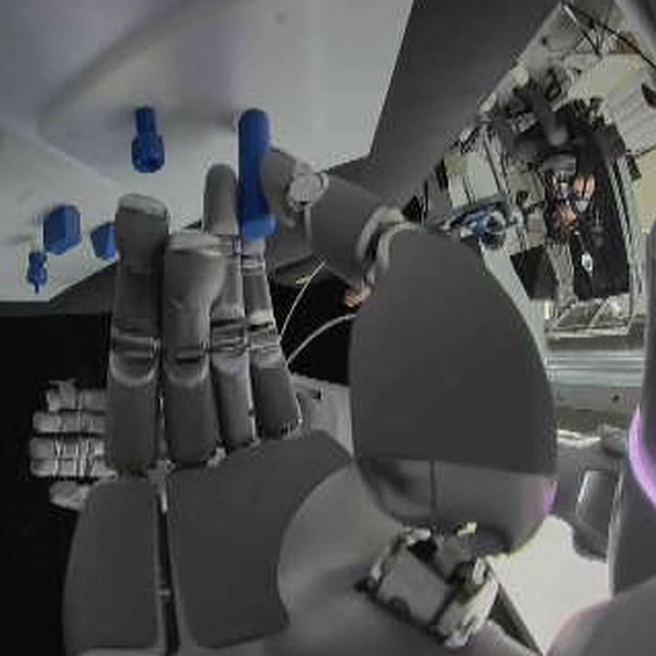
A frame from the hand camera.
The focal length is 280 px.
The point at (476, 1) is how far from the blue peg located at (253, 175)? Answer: Approximately 13.2 cm
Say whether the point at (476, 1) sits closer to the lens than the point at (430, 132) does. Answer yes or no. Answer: Yes
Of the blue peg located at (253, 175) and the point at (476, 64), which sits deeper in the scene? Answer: The point at (476, 64)
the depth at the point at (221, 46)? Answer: Approximately 7.2 cm
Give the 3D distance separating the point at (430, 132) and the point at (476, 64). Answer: Approximately 8.4 cm
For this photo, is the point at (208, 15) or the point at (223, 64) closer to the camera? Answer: The point at (208, 15)
